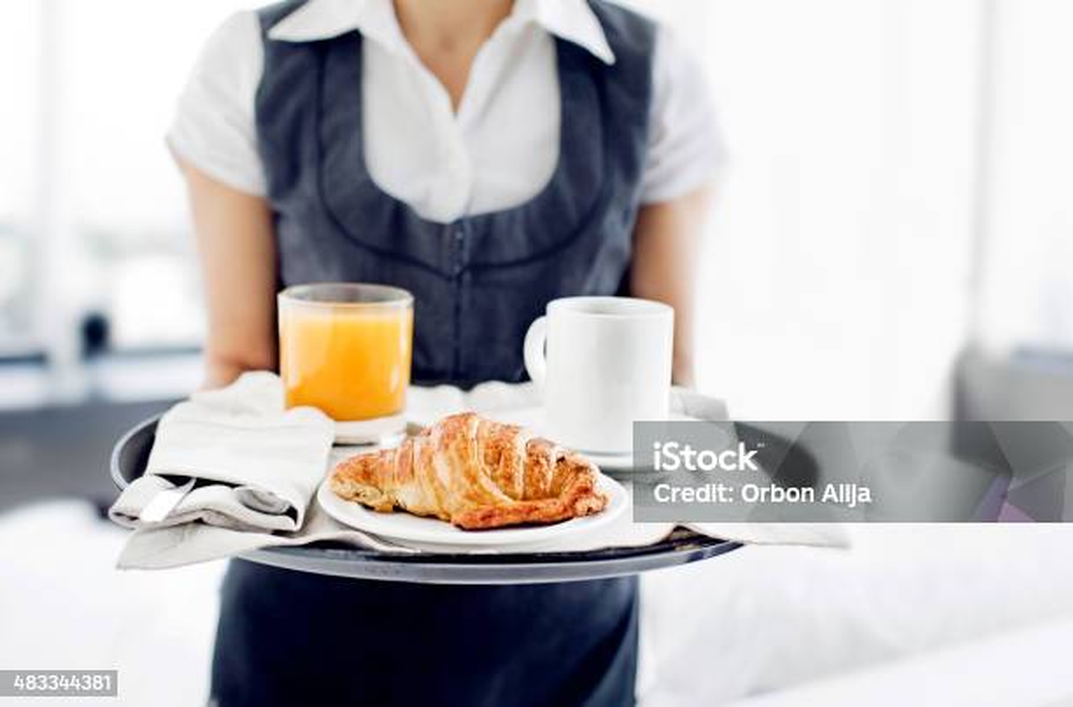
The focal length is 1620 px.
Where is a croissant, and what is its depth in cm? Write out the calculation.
Pixel: (474, 476)
Endpoints: (333, 472), (596, 483)
Size in the image = sqrt((596 - 333)^2 + (483 - 472)^2) = 263 px
Actual size: about 15.0 cm
Distance = focal length * actual size / size in the image = 1620 * 15.0 / 263 = 92.4 cm
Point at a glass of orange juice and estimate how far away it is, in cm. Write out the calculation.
Pixel: (346, 348)
Endpoints: (297, 286), (397, 413)
Size in the image = sqrt((397 - 297)^2 + (413 - 286)^2) = 162 px
Actual size: about 10.8 cm
Distance = focal length * actual size / size in the image = 1620 * 10.8 / 162 = 108.0 cm
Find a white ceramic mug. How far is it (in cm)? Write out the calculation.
Pixel: (602, 369)
Endpoints: (579, 449), (621, 297)
Size in the image = sqrt((621 - 579)^2 + (449 - 297)^2) = 158 px
Actual size: about 9.8 cm
Distance = focal length * actual size / size in the image = 1620 * 9.8 / 158 = 100.5 cm
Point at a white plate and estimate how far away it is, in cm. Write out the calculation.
Pixel: (458, 535)
Endpoints: (328, 514), (623, 511)
Size in the image = sqrt((623 - 328)^2 + (514 - 511)^2) = 295 px
Actual size: about 16.1 cm
Distance = focal length * actual size / size in the image = 1620 * 16.1 / 295 = 88.4 cm
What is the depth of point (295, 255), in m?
1.279
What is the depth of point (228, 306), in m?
1.285
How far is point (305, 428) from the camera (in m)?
1.028
